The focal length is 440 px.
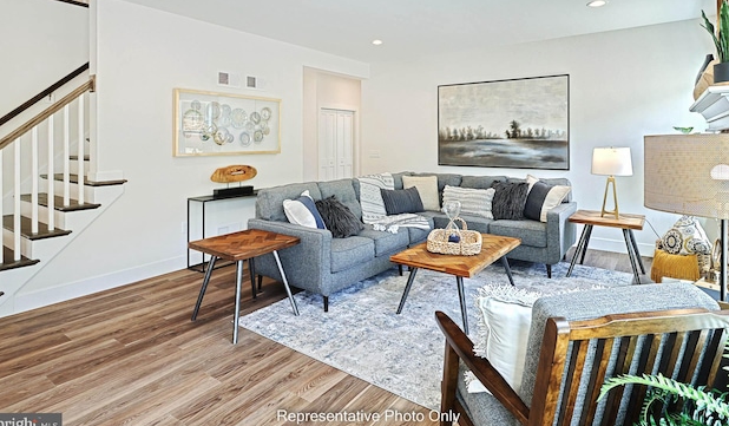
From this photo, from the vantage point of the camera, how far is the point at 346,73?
6615mm

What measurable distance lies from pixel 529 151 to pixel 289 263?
12.2 ft

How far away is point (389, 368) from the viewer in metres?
2.51

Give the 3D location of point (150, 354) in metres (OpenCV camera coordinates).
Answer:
(-1.33, 0.88, 2.72)

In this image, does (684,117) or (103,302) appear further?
(684,117)

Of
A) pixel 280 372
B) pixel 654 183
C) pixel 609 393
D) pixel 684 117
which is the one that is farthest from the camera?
pixel 684 117

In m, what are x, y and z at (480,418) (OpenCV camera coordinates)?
(0.36, 0.63, 1.34)

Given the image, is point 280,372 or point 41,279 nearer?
point 280,372

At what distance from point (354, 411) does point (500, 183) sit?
11.5 ft

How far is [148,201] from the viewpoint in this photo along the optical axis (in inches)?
169

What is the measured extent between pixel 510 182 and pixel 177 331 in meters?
3.75

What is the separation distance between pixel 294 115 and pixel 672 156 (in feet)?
16.3

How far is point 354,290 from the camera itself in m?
3.82

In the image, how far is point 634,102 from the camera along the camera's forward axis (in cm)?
497

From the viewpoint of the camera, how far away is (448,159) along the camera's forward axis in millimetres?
6425

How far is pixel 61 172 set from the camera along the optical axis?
453 centimetres

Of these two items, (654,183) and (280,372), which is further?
(280,372)

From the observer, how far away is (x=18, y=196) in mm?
3290

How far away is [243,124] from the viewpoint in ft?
16.7

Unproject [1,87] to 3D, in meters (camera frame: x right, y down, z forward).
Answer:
(-3.43, -1.18, 4.16)

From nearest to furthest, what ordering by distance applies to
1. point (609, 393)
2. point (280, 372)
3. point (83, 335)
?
point (609, 393), point (280, 372), point (83, 335)

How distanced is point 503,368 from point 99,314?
10.6ft

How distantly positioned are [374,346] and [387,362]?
226mm
